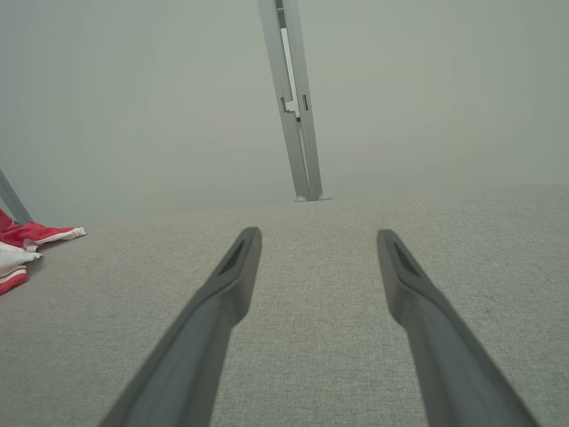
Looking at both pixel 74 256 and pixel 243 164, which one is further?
pixel 243 164

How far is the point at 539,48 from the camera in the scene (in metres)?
0.542

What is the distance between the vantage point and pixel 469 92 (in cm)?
60.7

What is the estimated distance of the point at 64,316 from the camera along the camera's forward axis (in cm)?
34.1

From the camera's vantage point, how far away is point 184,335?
6.6 cm

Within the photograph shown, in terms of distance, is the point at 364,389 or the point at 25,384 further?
the point at 25,384

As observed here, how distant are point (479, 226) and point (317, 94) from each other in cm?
47.7

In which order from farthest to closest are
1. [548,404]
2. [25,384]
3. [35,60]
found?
1. [35,60]
2. [25,384]
3. [548,404]

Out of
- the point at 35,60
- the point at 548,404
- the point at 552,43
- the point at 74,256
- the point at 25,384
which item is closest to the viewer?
the point at 548,404

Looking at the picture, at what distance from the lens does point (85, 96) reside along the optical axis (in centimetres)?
80.1

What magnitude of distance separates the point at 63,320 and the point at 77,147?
0.719m

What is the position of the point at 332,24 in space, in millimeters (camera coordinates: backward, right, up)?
(-605, 103, 399)

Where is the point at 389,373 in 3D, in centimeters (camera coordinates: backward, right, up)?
(-21.1, 7.8, -11.9)

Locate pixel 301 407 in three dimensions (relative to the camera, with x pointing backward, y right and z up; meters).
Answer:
(-0.205, 0.013, -0.137)

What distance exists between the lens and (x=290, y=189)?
0.815m

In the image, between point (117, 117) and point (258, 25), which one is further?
point (117, 117)

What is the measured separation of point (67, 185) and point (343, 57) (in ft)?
2.983

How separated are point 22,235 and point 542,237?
2.447 feet

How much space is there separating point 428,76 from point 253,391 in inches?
26.51

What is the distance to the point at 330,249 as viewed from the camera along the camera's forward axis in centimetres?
34.9

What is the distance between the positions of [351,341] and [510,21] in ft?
2.283

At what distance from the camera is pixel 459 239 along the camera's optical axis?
324mm

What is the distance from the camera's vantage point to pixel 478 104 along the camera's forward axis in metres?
0.614
